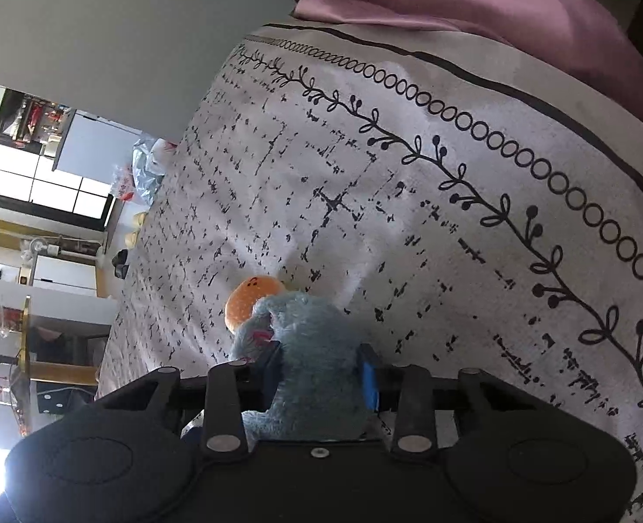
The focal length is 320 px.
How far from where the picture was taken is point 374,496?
4.3 cm

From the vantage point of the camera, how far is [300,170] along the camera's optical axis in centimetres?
23.1

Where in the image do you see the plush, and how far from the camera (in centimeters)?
(307, 355), 12.5 centimeters

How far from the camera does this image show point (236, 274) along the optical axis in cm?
27.5

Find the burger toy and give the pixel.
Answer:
(246, 298)

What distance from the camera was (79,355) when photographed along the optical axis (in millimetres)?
1257

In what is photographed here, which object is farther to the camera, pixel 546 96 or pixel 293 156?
pixel 293 156

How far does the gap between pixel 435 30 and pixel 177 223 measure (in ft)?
1.169

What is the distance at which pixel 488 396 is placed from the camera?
0.247ft

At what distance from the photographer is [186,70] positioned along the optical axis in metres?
1.056

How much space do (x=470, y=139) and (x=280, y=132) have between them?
0.160 m

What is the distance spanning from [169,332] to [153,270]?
0.382ft

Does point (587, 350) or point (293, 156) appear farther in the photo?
point (293, 156)

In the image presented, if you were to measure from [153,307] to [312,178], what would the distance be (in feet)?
1.052

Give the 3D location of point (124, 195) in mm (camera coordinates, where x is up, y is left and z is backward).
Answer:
(498, 1457, -2071)

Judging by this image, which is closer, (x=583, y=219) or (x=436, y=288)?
(x=583, y=219)

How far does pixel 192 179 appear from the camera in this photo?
1.199 feet

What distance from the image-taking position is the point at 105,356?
572 mm

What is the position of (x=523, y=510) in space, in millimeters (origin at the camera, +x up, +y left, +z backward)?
(-39, -32, -32)
